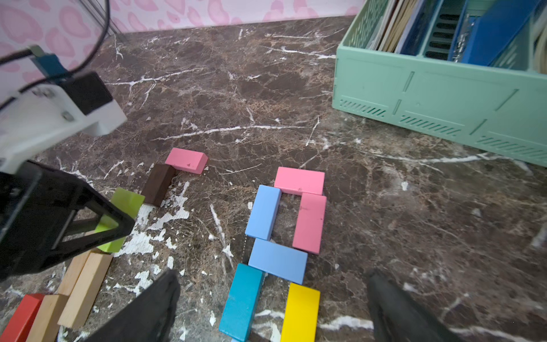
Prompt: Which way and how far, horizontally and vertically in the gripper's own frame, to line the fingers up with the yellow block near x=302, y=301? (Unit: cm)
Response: You'd move 3.0 cm to the right and 10.0 cm down.

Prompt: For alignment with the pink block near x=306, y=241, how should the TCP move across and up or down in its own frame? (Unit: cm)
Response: To center the pink block near x=306, y=241 on the tool axis, the gripper moves 3.7 cm to the right and 6.9 cm down.

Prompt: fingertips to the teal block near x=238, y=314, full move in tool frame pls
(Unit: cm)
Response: In the end effector's frame, the offset from the fingertips to the teal block near x=238, y=314 is 3.4 cm to the left, 11.8 cm down and 5.0 cm forward.

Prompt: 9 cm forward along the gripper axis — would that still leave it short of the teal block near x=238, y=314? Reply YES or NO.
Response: NO.

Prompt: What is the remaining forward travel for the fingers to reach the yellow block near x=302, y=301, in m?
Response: About 0.052 m.

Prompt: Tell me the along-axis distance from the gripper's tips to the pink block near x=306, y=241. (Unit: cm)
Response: Close to 9.3 cm.

